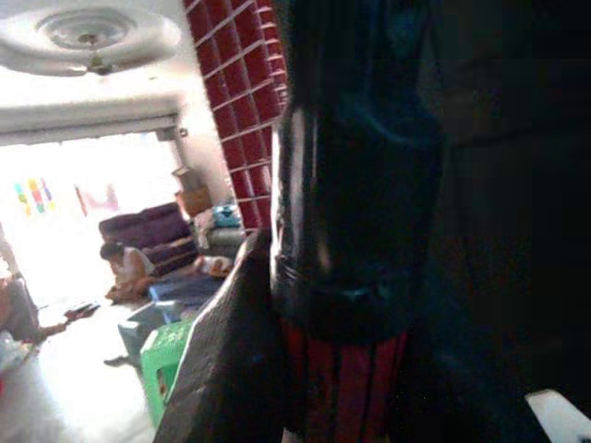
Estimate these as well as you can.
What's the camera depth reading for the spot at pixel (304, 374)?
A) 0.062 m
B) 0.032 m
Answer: A
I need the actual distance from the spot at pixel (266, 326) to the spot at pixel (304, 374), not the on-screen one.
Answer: 0.010 m
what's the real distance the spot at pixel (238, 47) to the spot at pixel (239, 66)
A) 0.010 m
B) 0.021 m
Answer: B
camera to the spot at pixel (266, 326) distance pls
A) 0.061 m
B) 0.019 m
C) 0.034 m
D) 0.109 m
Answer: A
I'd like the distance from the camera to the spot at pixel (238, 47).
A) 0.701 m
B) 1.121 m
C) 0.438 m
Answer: C
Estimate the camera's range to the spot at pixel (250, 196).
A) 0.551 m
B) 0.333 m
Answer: A
